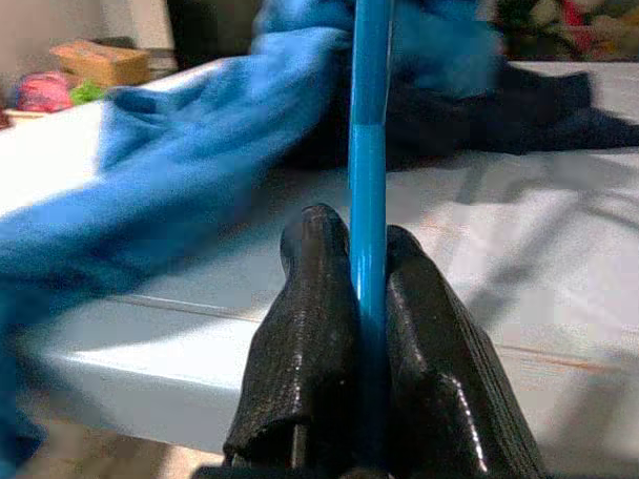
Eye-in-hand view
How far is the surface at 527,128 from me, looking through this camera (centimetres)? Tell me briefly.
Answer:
33.1 cm.
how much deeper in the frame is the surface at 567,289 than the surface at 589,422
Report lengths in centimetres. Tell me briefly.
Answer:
The surface at 567,289 sits 4.7 cm further back.
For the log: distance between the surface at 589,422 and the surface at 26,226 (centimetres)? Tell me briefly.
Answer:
That's roughly 21.4 cm.
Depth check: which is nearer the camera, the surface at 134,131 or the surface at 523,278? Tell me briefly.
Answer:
The surface at 523,278 is in front.
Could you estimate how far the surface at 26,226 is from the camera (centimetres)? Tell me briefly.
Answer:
It's 17.3 cm away.
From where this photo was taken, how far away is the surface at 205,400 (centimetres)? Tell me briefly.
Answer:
It's about 14.9 cm away.
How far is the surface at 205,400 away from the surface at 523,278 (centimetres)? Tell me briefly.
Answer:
They're about 13.6 cm apart.
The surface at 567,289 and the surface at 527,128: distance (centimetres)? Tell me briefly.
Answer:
Roughly 19.8 cm in a straight line.
